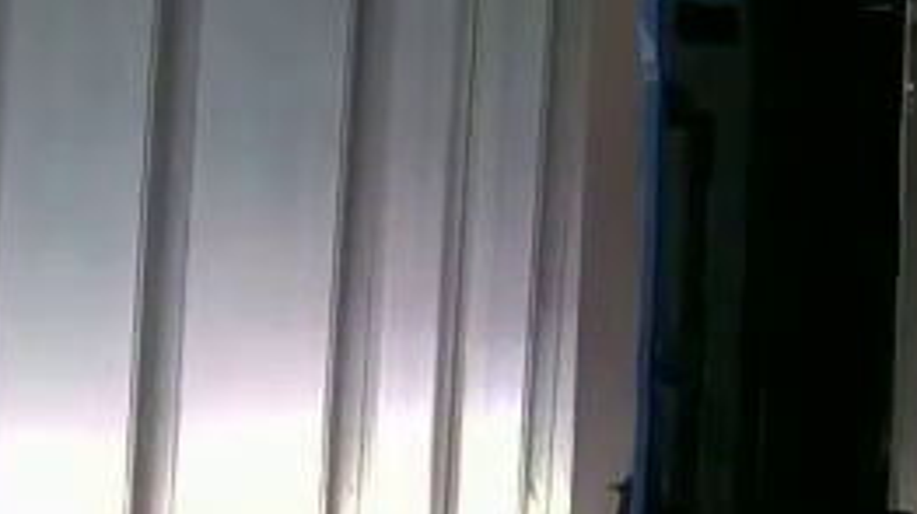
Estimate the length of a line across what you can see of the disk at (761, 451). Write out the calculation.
Actual size ~ 2.3 cm
Edges: (631, 444), (886, 458)
Size in pixels = sqrt((886 - 631)**2 + (458 - 444)**2) = 255 px
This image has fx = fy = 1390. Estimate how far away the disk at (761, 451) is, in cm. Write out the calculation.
Distance = focal length * actual size / size in pixels = 1390 * 2.3 / 255 = 12.5 cm
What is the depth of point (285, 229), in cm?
27.9
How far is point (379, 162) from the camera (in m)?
0.28
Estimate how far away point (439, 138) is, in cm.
27.9
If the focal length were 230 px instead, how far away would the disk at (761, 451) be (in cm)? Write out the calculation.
Distance = focal length * actual size / size in pixels = 230 * 2.3 / 255 = 2.1 cm
